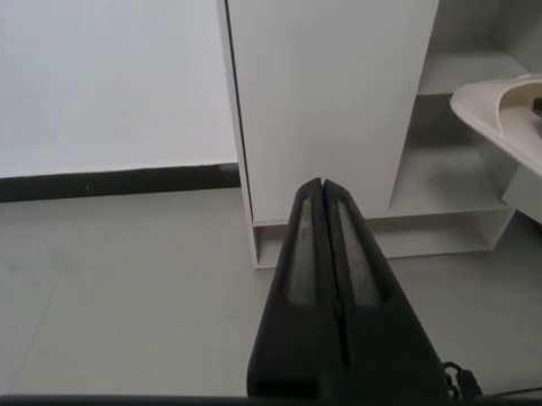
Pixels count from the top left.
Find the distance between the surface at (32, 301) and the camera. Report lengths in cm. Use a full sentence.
The z-distance from the camera to the surface at (32, 301) is 67.8 cm.

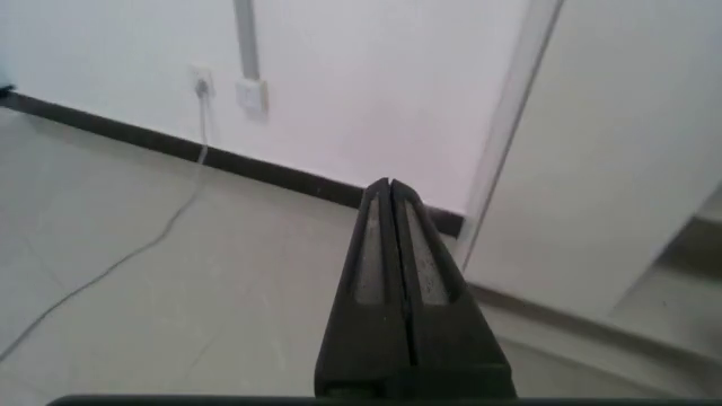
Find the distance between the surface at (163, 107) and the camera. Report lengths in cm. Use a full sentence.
The z-distance from the camera to the surface at (163, 107) is 96.1 cm.

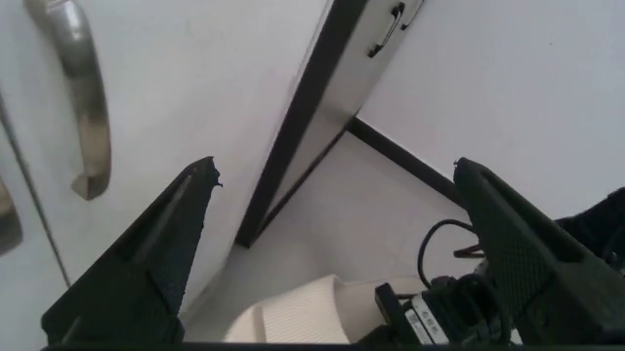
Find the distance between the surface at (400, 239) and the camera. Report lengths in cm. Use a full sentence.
The z-distance from the camera to the surface at (400, 239) is 113.5 cm.

